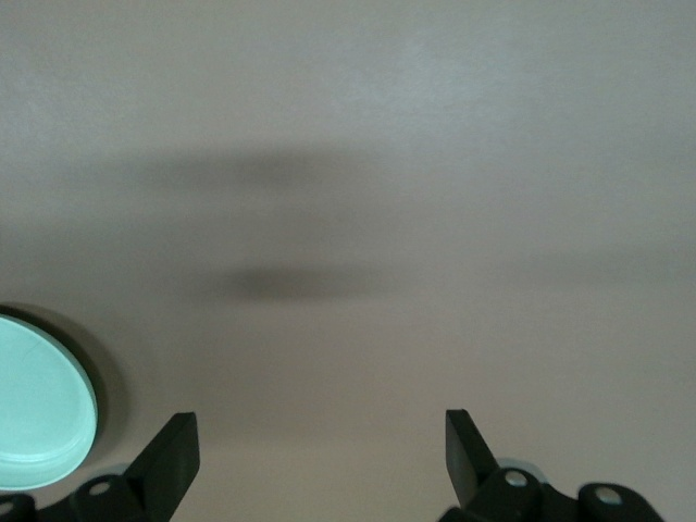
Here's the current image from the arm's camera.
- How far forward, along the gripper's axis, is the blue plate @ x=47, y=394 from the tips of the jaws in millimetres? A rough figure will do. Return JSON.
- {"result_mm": 249}
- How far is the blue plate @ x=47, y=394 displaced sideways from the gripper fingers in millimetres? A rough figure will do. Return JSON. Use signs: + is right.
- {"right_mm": -293}
